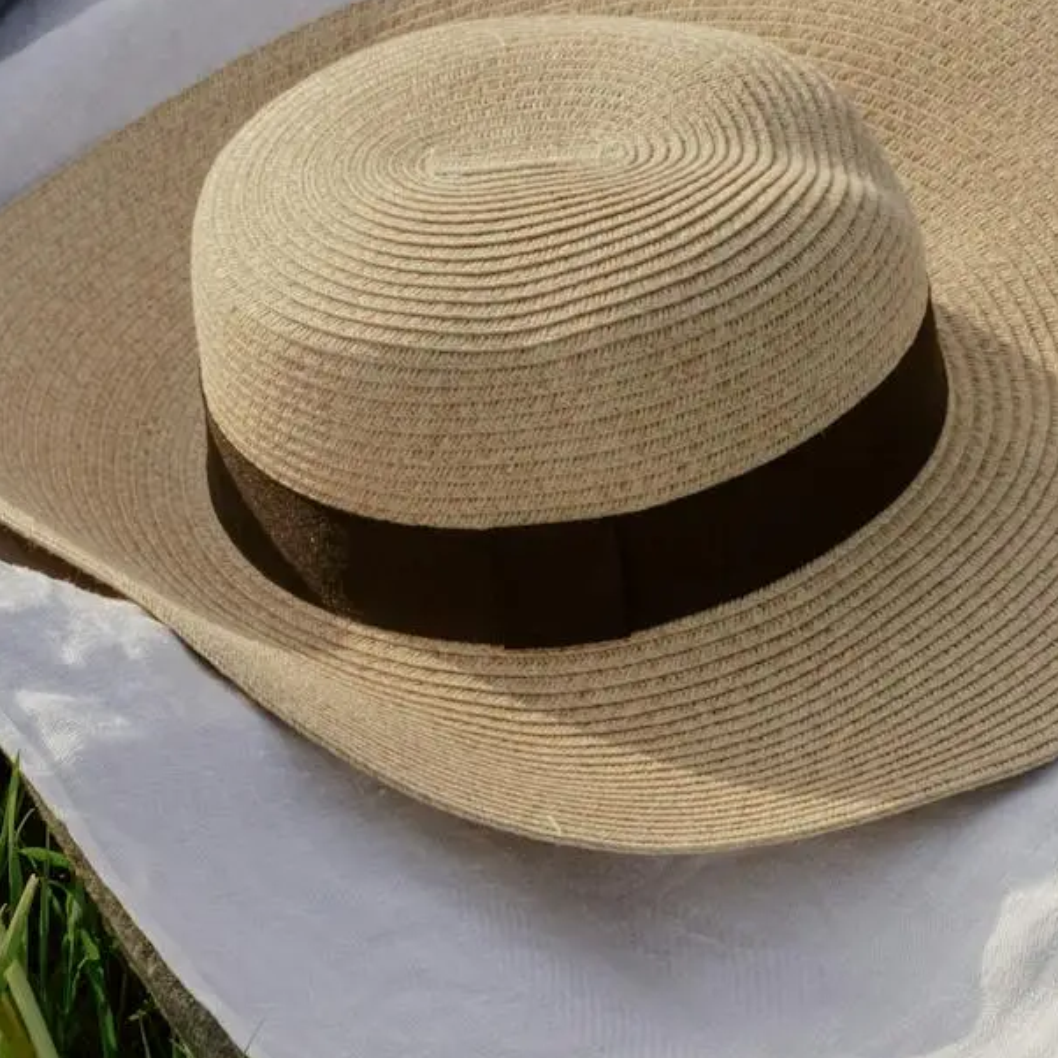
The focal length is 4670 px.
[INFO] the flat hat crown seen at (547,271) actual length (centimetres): 18.3
